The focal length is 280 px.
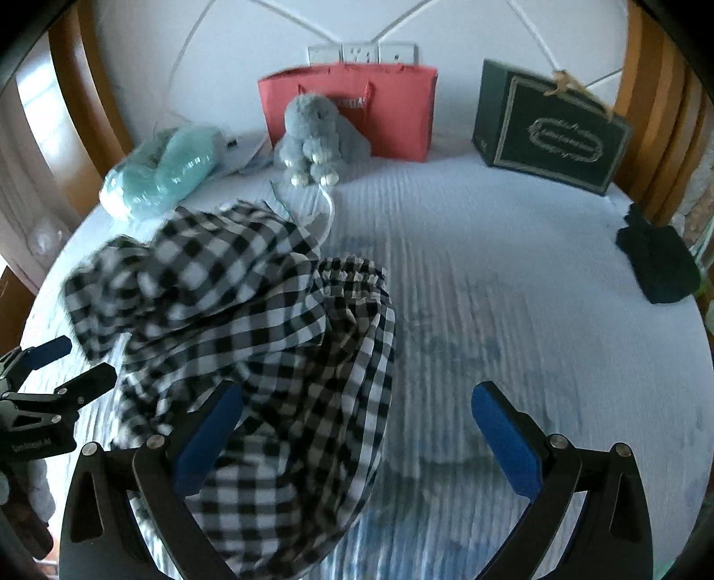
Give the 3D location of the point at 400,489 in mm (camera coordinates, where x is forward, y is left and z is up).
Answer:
(164, -33, -136)

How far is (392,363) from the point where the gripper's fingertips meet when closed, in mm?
62

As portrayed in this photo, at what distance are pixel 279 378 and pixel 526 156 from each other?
0.47 metres

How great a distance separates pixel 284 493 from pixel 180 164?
42.7cm

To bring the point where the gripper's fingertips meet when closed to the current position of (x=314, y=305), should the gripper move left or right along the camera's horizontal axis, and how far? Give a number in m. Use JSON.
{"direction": "left", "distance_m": 0.027}

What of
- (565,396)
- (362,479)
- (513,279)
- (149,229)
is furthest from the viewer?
(149,229)

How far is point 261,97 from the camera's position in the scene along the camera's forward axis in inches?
13.23

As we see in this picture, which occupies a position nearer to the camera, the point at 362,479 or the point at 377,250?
the point at 362,479

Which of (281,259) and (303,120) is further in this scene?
(303,120)

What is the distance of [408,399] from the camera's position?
0.20 m

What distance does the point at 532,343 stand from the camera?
0.22 meters

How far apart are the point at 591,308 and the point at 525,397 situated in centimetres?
15.3

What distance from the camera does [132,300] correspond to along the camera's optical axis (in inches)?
4.19

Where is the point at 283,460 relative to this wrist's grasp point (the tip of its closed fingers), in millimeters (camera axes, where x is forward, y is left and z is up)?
(2, 40, -51)

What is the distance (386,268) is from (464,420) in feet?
0.53

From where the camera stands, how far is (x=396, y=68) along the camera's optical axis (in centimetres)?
32.9

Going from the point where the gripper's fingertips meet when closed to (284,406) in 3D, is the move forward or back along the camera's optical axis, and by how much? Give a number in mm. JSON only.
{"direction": "forward", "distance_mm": 40}

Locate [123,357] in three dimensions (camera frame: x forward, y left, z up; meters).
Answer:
(0.139, 0.160, -0.039)

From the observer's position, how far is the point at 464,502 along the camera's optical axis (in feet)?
0.50

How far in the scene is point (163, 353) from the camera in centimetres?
13.1

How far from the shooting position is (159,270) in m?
0.10

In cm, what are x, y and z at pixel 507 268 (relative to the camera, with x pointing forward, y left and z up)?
(26.9, -16.7, 3.5)

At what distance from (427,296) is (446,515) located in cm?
19.4

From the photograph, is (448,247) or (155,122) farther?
(155,122)

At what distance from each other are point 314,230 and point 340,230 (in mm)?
29

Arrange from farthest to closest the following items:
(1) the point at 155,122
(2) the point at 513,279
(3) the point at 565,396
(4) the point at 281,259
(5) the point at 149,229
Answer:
(1) the point at 155,122 → (5) the point at 149,229 → (2) the point at 513,279 → (3) the point at 565,396 → (4) the point at 281,259

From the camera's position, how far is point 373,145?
0.38 metres
